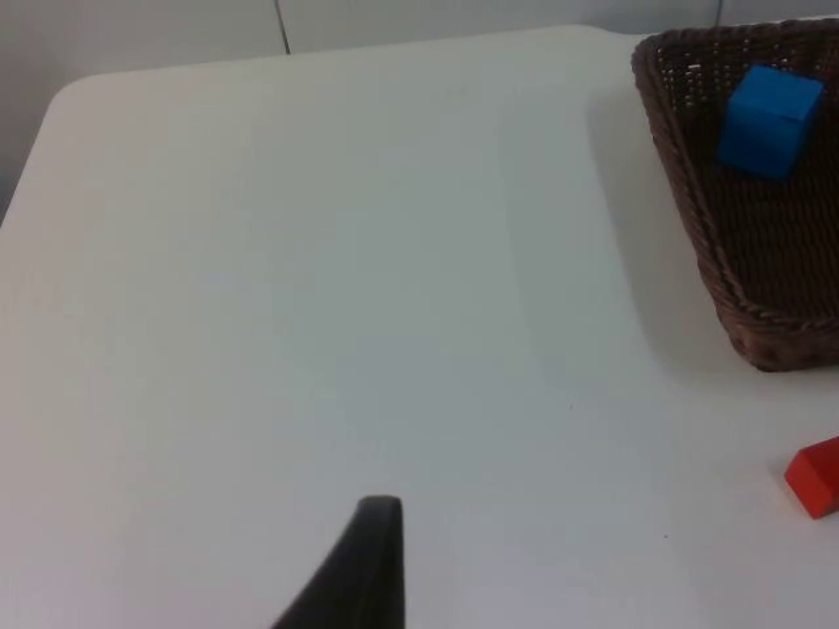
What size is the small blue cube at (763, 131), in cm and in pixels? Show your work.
Real size ≈ 6.8 cm
Edge pixels: (751, 172), (782, 72)
Size in the image = √((782 − 751)² + (172 − 72)²) = 105 px
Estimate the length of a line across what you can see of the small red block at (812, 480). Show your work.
Real size ≈ 3.7 cm
Edge pixels: (812, 446), (812, 516)
Size in the image = 516 − 446 = 70 px
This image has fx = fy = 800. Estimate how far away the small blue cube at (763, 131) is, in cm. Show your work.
Depth = focal length × real size ÷ size in the image = 800 × 6.8 ÷ 105 = 51.8 cm
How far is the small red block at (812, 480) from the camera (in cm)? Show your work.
Depth = focal length × real size ÷ size in the image = 800 × 3.7 ÷ 70 = 42.3 cm
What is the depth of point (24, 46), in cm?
71.6
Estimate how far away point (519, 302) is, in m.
0.529
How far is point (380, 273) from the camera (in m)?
0.555
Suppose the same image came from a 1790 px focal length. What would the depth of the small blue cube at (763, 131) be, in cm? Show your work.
Depth = focal length × real size ÷ size in the image = 1790 × 6.8 ÷ 105 = 115.9 cm
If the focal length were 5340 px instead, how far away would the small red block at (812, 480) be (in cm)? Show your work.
Depth = focal length × real size ÷ size in the image = 5340 × 3.7 ÷ 70 = 282.3 cm
